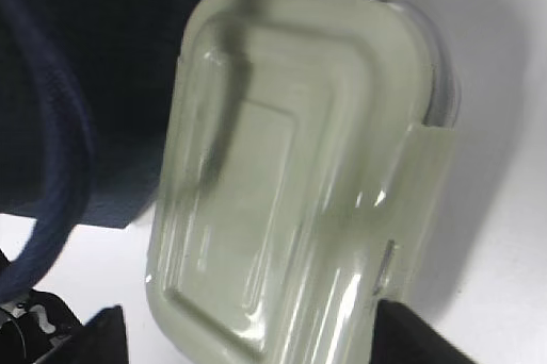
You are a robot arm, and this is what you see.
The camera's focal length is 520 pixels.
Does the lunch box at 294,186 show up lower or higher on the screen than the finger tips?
higher
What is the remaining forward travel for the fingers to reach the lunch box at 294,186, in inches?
2.5in
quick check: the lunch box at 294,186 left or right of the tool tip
right
